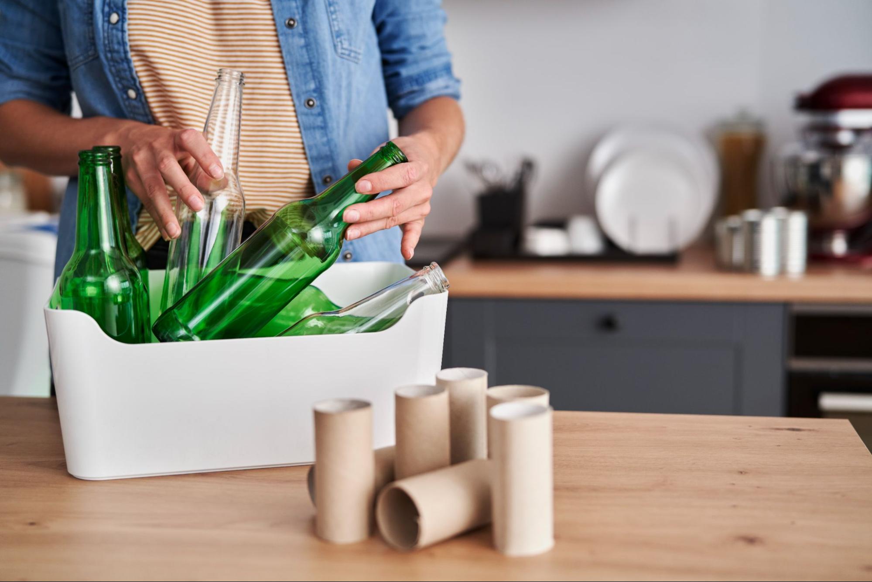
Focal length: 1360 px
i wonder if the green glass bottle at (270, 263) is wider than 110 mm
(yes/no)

No.

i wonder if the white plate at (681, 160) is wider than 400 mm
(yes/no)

No.

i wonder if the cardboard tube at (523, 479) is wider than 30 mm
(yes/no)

Yes.

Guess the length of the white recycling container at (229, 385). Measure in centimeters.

Approx. 31.9 cm.

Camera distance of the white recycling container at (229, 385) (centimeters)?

Approx. 110.8 cm.

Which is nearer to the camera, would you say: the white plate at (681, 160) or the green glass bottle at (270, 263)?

The green glass bottle.

